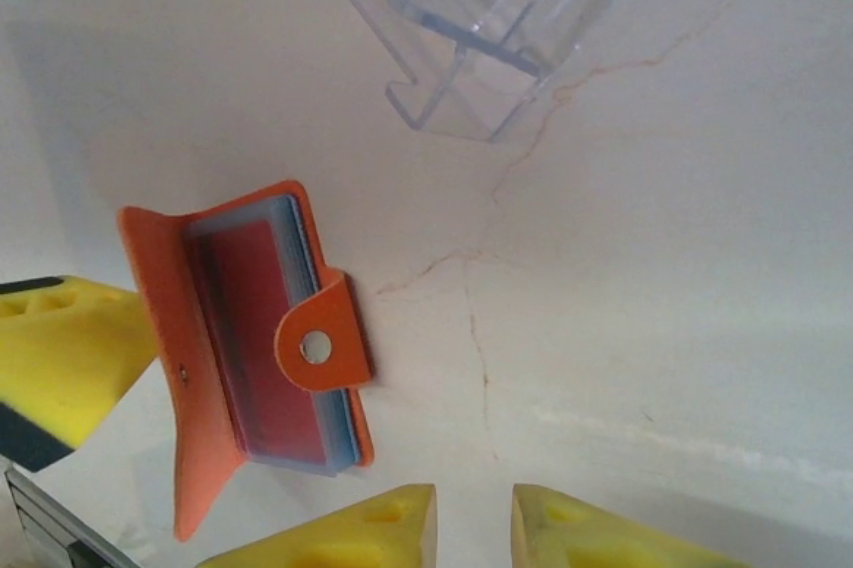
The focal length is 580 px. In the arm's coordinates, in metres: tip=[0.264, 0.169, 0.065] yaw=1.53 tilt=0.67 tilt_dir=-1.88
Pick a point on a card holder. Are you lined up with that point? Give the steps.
Card holder: pixel (316, 344)
Going straight down, the gripper lands at: (613, 394)
Offset right in the picture ≈ -0.086 m
Offset up in the picture ≈ -0.003 m
Picture right, in the arm's axes = (cos(yaw), sin(yaw)) = (cos(1.53), sin(1.53)) = (0.041, 0.999)
Picture up, in the arm's axes = (-sin(yaw), cos(yaw)) = (-0.999, 0.041)
Move = offset right × picture right + offset up × picture up = -0.086 × (0.041, 0.999) + (-0.003) × (-0.999, 0.041) = (-0.001, -0.086) m
Target = tip + move = (0.264, 0.169) + (-0.001, -0.086) = (0.263, 0.083) m
Distance to move = √((-0.001)² + (-0.086)²) = 0.086 m
Lined up (within 0.02 m)? 0.086 ≥ 0.02, so no
